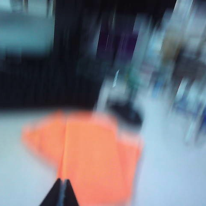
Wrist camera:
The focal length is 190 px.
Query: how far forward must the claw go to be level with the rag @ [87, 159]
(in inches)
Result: 6.8 in
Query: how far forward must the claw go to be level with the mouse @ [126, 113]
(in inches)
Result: 12.3 in
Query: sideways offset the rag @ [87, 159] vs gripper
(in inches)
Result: right 0.6 in
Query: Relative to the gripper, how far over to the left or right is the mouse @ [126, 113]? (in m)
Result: right 0.106 m
